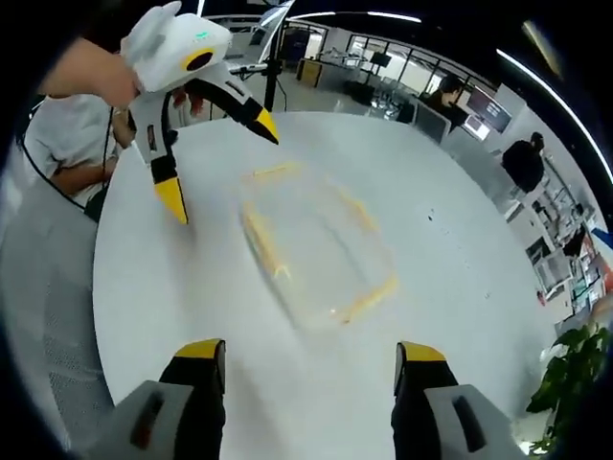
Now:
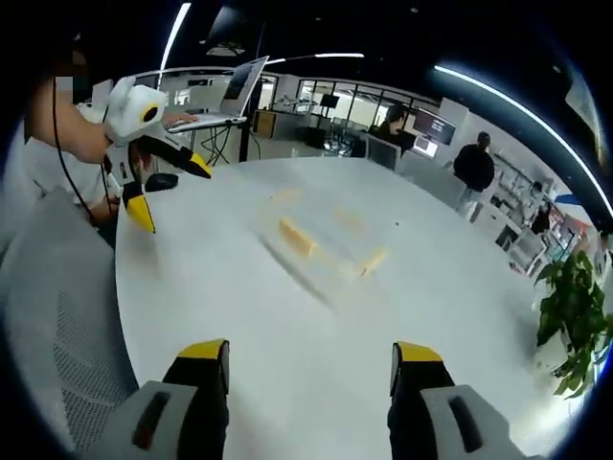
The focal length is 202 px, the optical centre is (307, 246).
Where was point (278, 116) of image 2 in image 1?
[324, 67]
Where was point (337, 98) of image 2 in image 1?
[389, 58]
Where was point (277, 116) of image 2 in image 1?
[323, 67]
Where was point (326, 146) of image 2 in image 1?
[373, 103]
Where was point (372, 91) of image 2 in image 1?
[427, 58]
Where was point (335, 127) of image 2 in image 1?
[385, 87]
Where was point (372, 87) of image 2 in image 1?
[427, 54]
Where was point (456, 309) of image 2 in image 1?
[462, 355]
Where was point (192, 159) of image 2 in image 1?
moved
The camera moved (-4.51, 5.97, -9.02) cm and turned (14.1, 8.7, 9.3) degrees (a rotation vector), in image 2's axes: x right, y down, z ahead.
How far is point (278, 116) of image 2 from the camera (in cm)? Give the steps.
In image 1: (324, 67)
Lens distortion: too large to triangulate
Depth: about 386.0 cm
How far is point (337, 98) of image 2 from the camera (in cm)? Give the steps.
In image 1: (389, 58)
Lens distortion: too large to triangulate
Depth: about 366.2 cm
